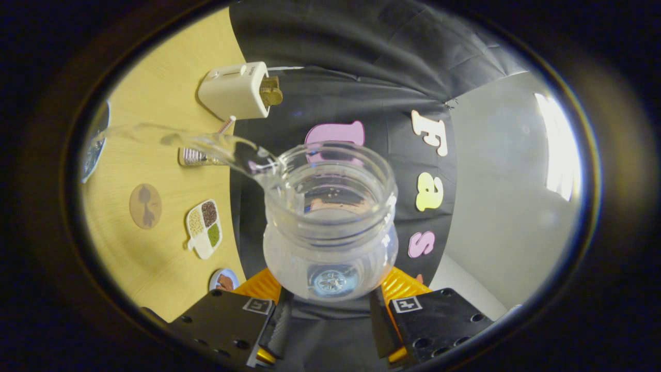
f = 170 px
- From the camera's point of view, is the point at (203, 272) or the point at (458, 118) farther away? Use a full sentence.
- Of the two, the point at (458, 118) and the point at (203, 272), the farther is the point at (458, 118).
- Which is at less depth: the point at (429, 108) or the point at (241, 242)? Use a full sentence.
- In the depth comparison of the point at (429, 108) and the point at (241, 242), the closer one is the point at (241, 242).
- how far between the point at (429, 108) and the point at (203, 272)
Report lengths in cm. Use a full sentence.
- Going straight from the point at (429, 108) to the point at (203, 272) covers 158 cm.
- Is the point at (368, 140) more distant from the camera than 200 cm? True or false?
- False.
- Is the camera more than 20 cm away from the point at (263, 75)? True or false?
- True.
